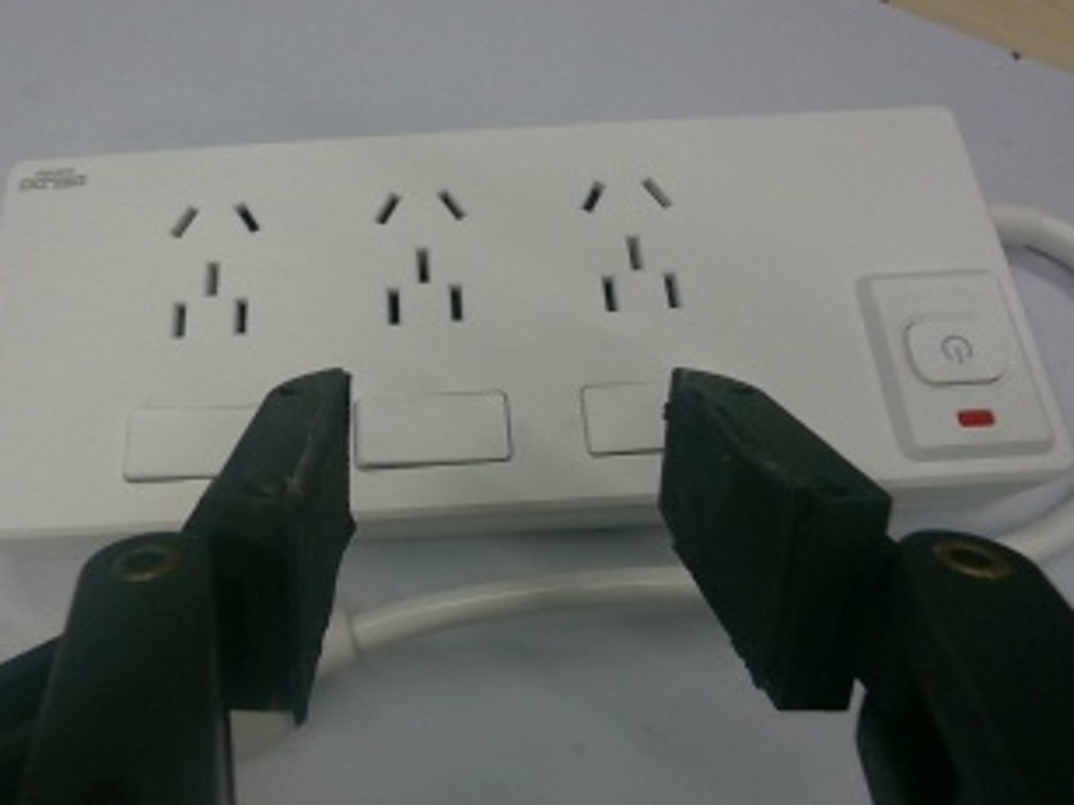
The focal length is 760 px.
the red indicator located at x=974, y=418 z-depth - 141 mm
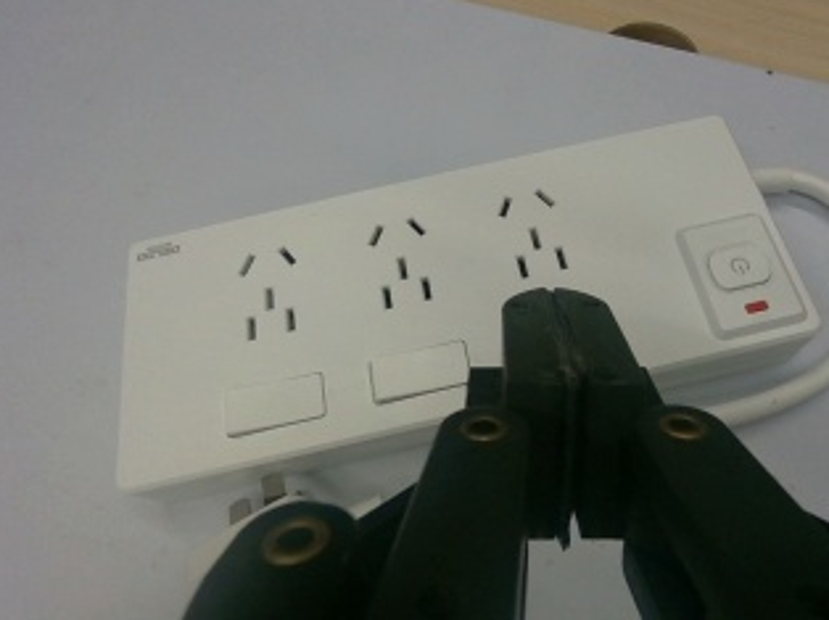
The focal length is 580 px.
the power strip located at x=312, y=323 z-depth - 180 mm
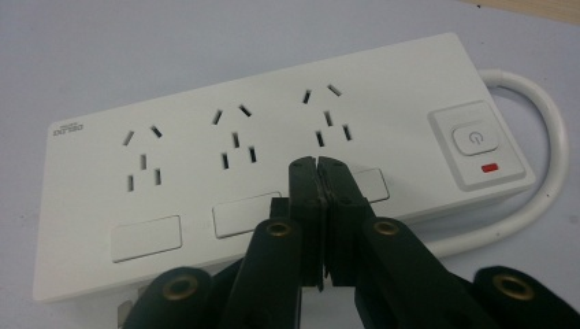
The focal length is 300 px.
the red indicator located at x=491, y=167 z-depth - 122 mm
